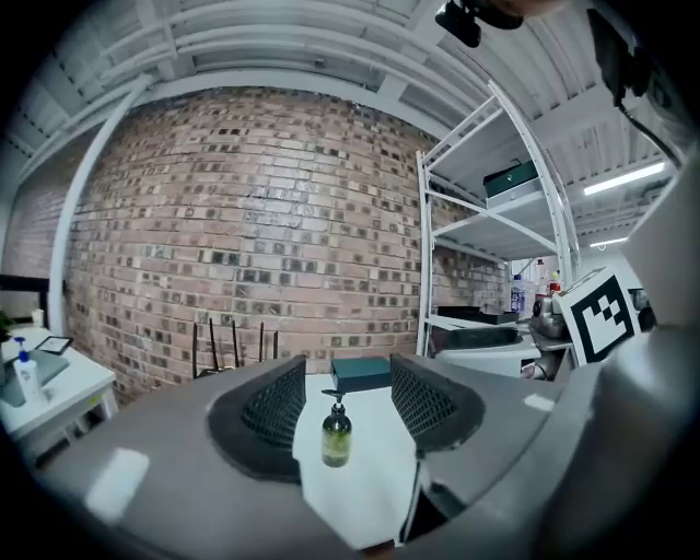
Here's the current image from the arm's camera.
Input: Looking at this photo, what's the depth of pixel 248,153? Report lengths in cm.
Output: approx. 61.2 centimeters
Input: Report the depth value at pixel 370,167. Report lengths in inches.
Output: approx. 31.2 inches
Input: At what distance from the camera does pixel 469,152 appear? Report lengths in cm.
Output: approx. 63.5 centimeters
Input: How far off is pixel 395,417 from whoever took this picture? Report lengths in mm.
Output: approx. 393 millimeters
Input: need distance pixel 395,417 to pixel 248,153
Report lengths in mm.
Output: approx. 1199 millimeters
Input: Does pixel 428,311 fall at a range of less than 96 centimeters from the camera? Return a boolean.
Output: true
